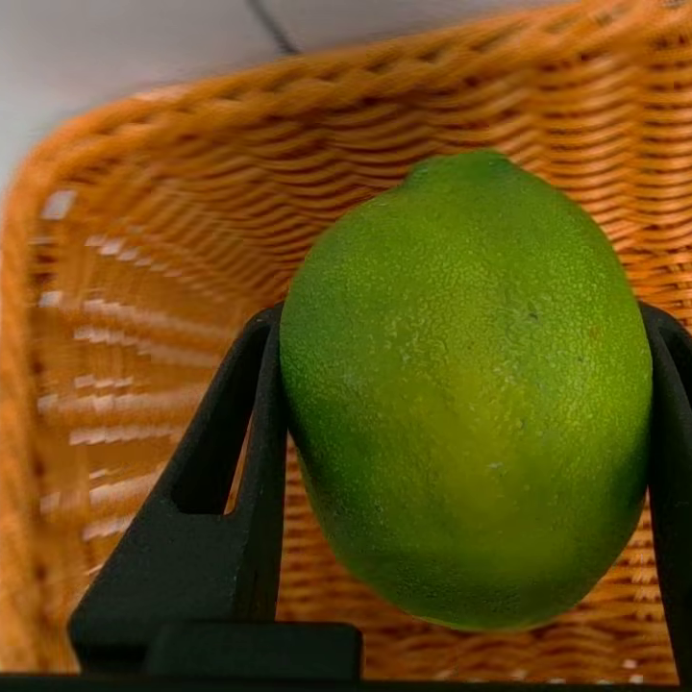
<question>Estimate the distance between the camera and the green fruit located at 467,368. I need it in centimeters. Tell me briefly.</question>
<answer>Roughly 8.5 cm.</answer>
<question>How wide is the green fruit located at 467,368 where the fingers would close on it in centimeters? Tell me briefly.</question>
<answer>Just about 5.8 cm.</answer>
